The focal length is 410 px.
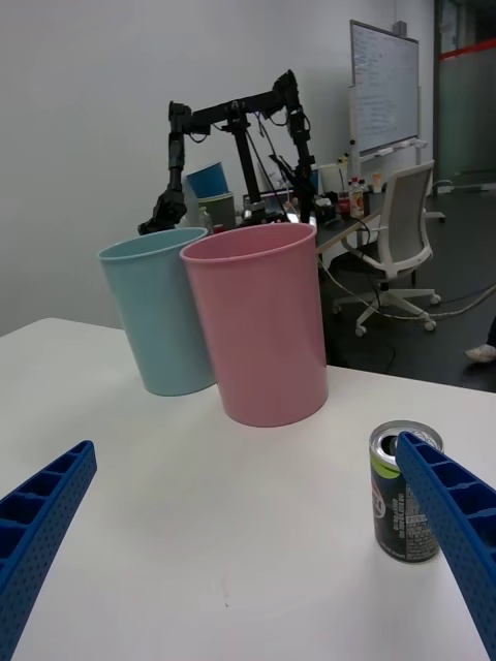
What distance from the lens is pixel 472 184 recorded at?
6241 mm

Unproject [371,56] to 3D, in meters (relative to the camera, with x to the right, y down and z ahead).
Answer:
(1.025, -2.239, 3.226)

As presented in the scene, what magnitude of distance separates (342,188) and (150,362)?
2.564m

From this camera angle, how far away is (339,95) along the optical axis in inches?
134.91

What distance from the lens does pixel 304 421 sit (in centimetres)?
51.0

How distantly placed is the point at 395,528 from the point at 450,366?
1946mm

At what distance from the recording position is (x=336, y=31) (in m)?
3.298

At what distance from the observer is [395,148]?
12.343 ft

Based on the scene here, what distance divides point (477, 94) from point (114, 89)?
6176 millimetres

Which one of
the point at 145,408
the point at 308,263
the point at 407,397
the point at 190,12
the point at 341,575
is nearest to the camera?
the point at 341,575

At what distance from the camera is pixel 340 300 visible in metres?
3.026

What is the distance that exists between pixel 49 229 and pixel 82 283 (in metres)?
0.250

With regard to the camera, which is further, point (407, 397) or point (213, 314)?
point (407, 397)

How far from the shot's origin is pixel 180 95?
204.7 centimetres

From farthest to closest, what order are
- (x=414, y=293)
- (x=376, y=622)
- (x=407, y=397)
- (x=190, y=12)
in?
(x=414, y=293)
(x=190, y=12)
(x=407, y=397)
(x=376, y=622)

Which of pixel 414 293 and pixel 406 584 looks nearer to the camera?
pixel 406 584

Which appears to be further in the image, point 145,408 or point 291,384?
point 145,408

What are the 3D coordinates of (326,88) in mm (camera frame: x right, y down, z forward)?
(659, -1982, 3238)

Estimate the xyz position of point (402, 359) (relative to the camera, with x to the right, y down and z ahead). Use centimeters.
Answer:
(84.5, 14.1, 216.4)

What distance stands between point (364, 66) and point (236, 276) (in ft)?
11.587

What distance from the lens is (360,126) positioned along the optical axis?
3178 mm

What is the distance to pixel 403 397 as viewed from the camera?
520 mm

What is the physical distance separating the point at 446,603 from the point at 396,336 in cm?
225.8
